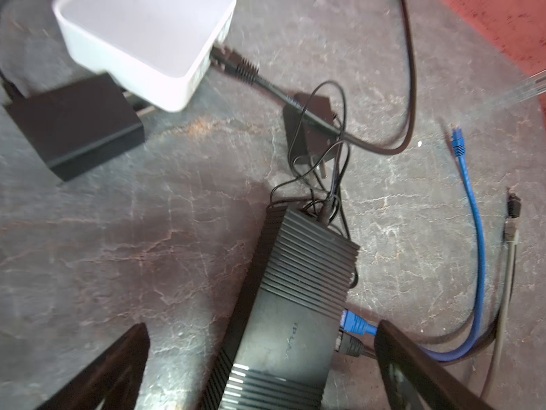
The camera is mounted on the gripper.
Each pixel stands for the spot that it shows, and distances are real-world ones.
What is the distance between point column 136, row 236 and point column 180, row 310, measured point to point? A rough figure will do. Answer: 5 centimeters.
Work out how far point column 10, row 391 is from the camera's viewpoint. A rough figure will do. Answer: 10 centimeters.
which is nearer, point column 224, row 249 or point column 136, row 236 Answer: Point column 136, row 236.
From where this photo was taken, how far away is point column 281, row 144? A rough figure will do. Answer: 20 centimeters.
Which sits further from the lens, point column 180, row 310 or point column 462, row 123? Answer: Point column 462, row 123.
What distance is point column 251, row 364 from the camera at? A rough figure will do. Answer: 12 centimeters.
